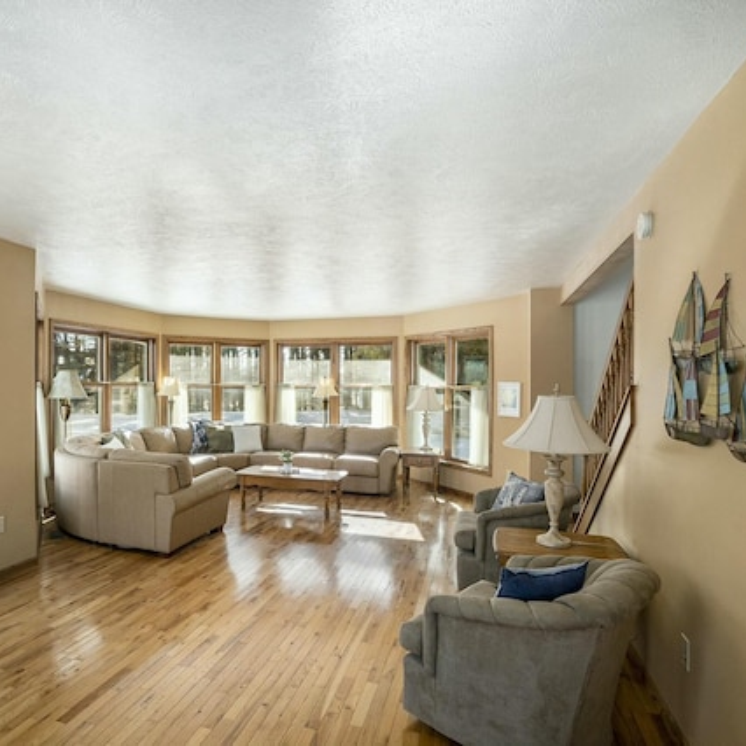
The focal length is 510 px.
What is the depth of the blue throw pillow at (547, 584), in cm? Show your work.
Edge pixels: (497, 586), (585, 580)
Physical size: about 36.5 cm
Size in pixels = sqrt((585 - 497)^2 + (586 - 580)^2) = 88 px
Depth = focal length * physical size / size in pixels = 510 * 36.5 / 88 = 211.5 cm
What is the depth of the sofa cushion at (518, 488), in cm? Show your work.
Edge pixels: (492, 504), (544, 496)
Physical size: about 39.1 cm
Size in pixels = sqrt((544 - 492)^2 + (504 - 496)^2) = 53 px
Depth = focal length * physical size / size in pixels = 510 * 39.1 / 53 = 376.2 cm
